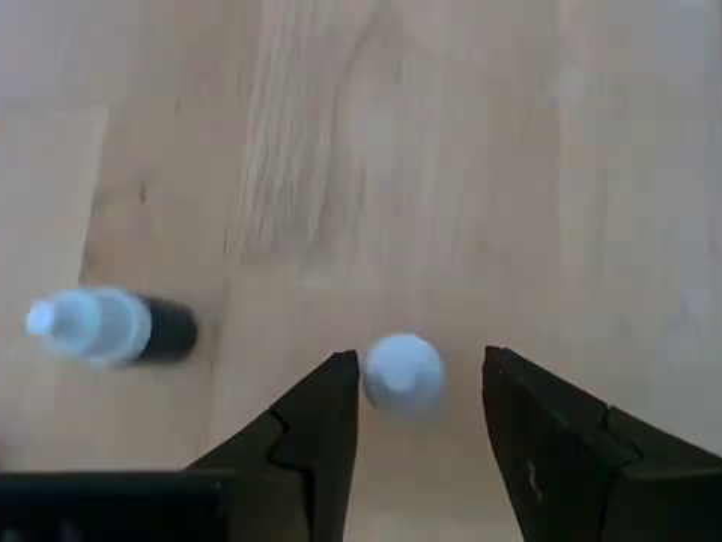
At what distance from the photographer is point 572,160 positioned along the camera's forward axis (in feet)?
0.440

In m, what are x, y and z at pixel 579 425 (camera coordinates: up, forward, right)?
(-0.022, 0.068, 0.031)

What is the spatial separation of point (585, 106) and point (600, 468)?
11.1cm

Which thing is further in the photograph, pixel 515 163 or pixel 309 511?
pixel 515 163

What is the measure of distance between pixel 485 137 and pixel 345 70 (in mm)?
47

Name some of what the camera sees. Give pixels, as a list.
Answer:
- small food coloring bottle (403, 374)

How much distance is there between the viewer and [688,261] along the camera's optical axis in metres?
0.125

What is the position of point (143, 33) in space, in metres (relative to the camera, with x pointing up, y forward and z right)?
(0.077, 0.160, -0.071)

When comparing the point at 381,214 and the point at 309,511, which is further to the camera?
the point at 381,214

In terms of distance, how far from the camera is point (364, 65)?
148 millimetres

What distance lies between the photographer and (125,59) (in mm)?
158

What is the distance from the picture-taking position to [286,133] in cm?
14.6

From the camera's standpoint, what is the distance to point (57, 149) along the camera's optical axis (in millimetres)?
154

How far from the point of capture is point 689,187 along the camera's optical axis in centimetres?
12.9

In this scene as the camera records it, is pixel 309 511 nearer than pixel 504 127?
Yes

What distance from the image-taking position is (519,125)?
5.43 inches

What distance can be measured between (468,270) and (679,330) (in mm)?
55

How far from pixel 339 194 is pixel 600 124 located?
7.6 centimetres
